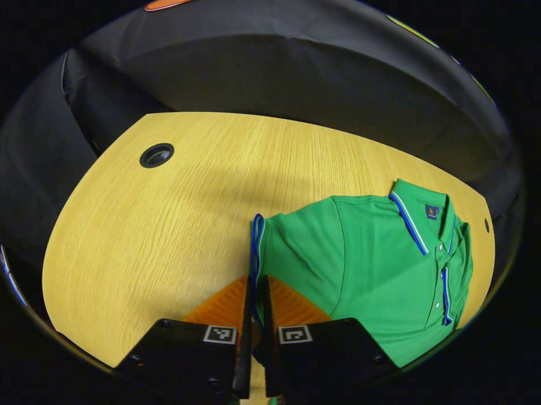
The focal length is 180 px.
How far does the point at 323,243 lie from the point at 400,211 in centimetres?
12.7

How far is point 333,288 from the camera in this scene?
13.6 cm

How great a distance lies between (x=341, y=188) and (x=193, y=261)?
18.4cm

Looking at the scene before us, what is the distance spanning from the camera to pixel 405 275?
0.140 m

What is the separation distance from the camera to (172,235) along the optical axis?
0.496ft

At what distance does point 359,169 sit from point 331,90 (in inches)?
5.74

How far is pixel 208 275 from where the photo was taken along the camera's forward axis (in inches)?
5.32

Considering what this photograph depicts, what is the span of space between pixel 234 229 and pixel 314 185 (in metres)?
0.106

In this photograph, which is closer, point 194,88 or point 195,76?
point 195,76

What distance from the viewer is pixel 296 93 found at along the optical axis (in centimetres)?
23.3

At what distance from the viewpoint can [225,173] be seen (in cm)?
20.2

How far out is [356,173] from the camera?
8.87 inches

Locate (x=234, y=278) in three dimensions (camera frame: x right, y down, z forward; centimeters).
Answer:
(-3.0, 7.2, 13.7)

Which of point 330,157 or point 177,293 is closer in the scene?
point 177,293

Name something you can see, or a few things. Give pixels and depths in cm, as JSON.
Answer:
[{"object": "sleeve", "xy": [297, 253], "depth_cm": 15.3}, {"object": "green shirt", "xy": [381, 270], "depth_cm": 14.6}]

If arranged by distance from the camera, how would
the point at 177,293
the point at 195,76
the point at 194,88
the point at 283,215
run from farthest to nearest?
the point at 194,88
the point at 195,76
the point at 283,215
the point at 177,293

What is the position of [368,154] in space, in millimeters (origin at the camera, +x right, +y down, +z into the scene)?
(161, -89, 256)

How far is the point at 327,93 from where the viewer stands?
0.722ft
